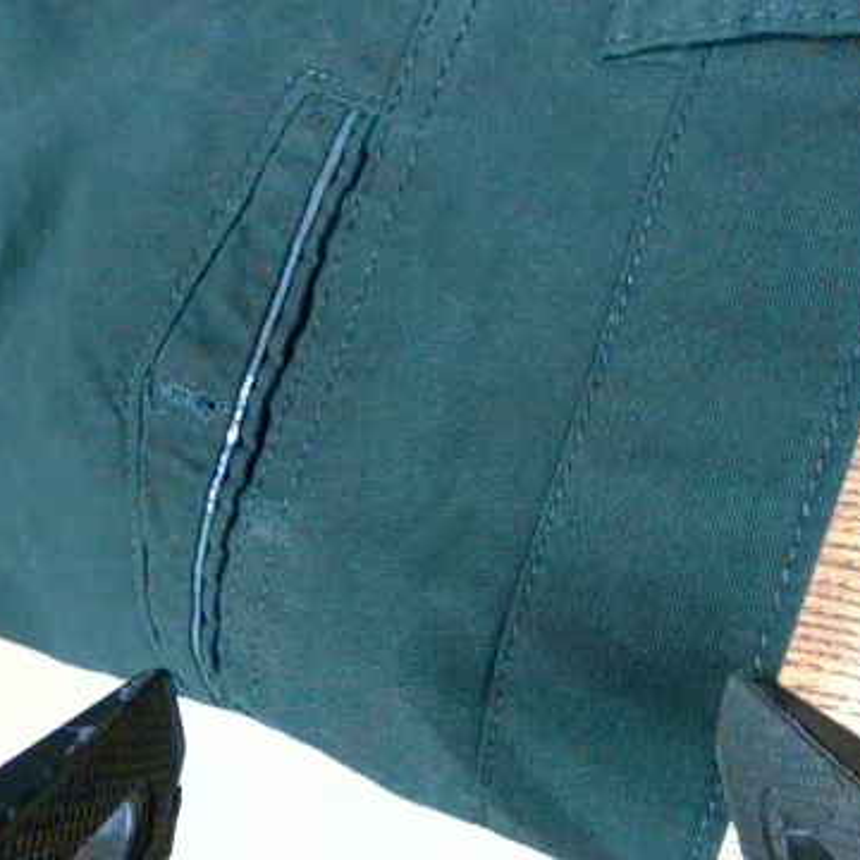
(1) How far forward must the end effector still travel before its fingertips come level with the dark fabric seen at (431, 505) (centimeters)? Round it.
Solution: approximately 4 cm
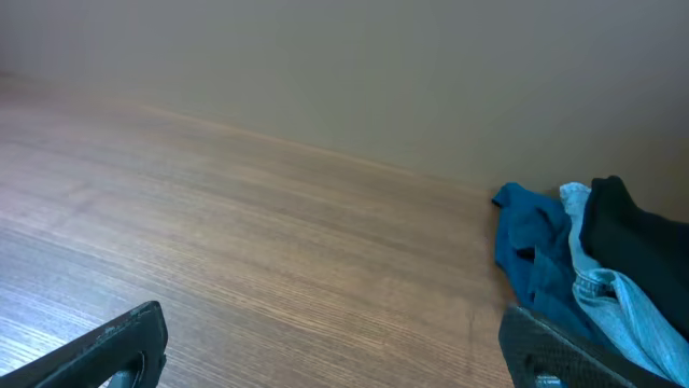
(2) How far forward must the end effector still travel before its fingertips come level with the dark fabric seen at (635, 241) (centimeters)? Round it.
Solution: approximately 25 cm
